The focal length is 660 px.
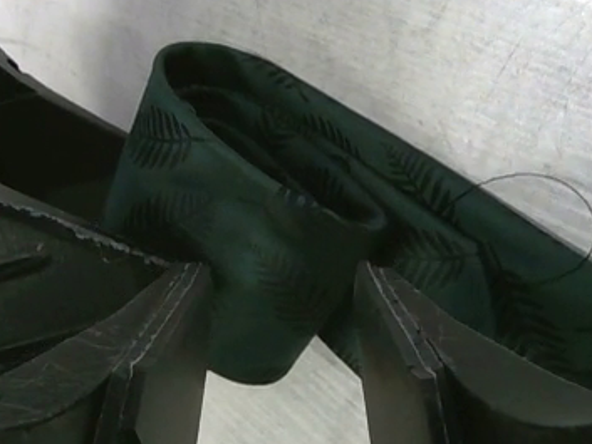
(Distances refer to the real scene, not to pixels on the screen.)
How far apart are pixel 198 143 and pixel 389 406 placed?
0.08m

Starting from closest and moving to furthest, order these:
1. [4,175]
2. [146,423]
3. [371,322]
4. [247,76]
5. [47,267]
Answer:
[146,423]
[371,322]
[47,267]
[247,76]
[4,175]

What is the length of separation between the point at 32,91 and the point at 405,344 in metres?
0.18

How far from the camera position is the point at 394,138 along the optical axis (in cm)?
18.6

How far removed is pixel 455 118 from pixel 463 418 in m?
0.12

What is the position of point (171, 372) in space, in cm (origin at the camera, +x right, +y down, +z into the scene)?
(-2.0, 2.4, 10.6)

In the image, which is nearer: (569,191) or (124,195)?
(569,191)

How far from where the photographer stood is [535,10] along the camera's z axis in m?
0.16

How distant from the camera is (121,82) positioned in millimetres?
273

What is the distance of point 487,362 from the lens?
88 millimetres

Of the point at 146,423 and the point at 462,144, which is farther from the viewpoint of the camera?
the point at 462,144

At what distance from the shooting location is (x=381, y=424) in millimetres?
121

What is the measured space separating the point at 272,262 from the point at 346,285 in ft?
0.09

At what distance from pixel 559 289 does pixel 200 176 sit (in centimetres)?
9.0

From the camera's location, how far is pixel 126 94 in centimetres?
27.2

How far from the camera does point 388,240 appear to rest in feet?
0.59

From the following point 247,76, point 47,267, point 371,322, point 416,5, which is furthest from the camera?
point 247,76

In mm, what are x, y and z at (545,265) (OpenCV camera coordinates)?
(60, 10, 159)

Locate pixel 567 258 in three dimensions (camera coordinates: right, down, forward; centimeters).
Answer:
(6.4, 0.9, 15.7)

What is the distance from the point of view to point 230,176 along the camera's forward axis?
6.34 inches

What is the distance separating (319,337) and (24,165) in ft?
0.40

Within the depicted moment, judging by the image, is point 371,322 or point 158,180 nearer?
point 371,322

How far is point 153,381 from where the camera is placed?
9.2 cm
